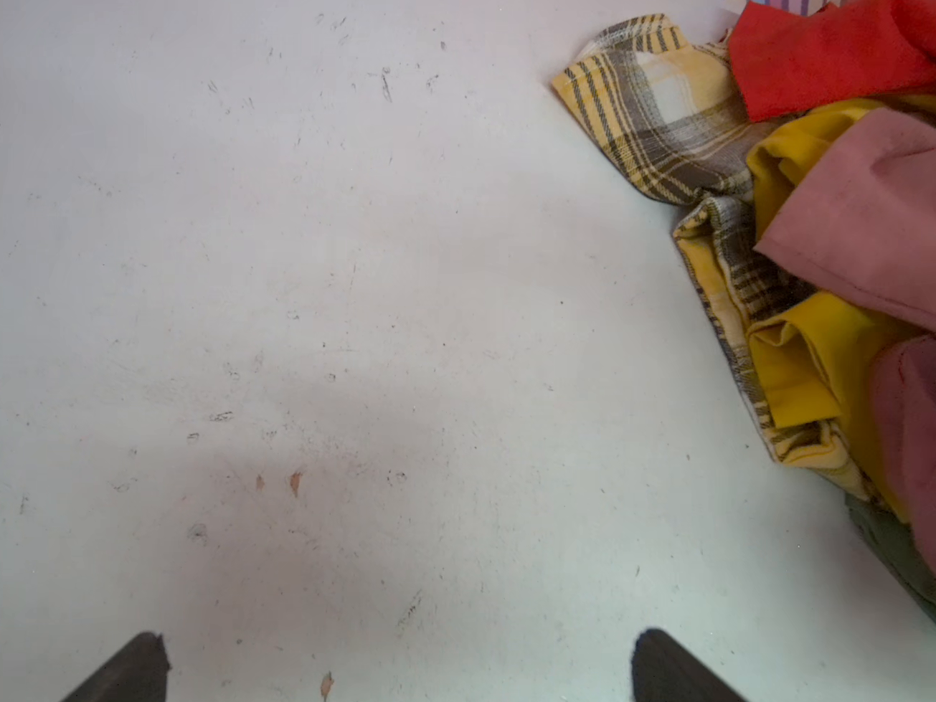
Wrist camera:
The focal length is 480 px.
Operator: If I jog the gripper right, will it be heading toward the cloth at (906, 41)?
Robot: yes
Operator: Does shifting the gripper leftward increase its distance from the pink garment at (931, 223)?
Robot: yes
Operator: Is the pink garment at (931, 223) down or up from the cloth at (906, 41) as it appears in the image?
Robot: down
